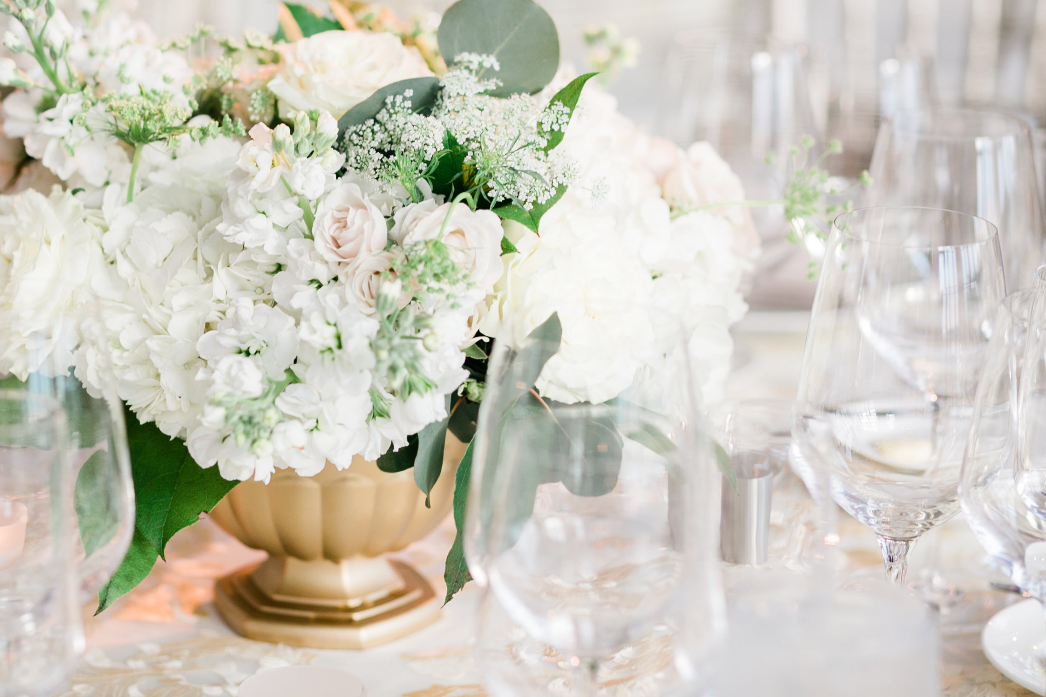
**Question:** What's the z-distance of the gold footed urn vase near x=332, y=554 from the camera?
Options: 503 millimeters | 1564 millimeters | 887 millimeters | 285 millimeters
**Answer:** 887 millimeters

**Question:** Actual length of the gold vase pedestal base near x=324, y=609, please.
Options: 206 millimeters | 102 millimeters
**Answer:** 102 millimeters

